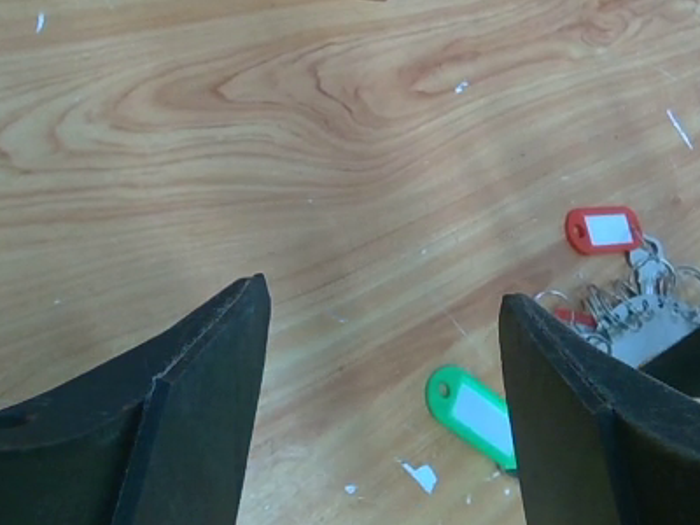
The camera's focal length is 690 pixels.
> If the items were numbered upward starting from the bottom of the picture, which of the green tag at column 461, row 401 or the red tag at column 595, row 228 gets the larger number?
The red tag.
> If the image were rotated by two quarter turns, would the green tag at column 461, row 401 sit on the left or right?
Left.
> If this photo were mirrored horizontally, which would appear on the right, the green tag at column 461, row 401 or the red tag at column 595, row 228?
The green tag.
